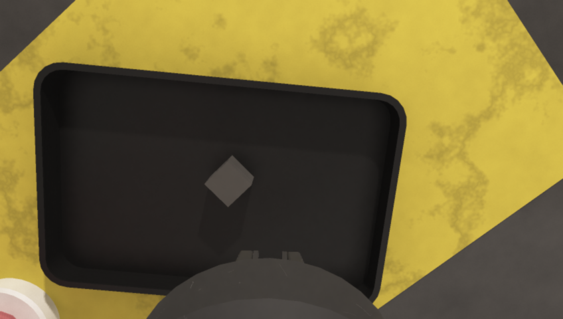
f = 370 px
How far does the tray at x=162, y=156 lie from the point of view of this shot in meters?

0.335

What's the camera's distance to the block at x=230, y=181 in meters?

0.310

From the camera, how far is the surface at x=261, y=252 in meters?

0.353

Tell me how far into the scene the surface at x=398, y=202 sits, measured from the camera. I need it in meters.

0.347

What's the distance between the surface at x=212, y=163 and the tray at x=162, y=156 in meters?

0.045

Tell me how far into the scene the surface at x=183, y=231 sits, measured from the camera. I need it in meters.

0.349

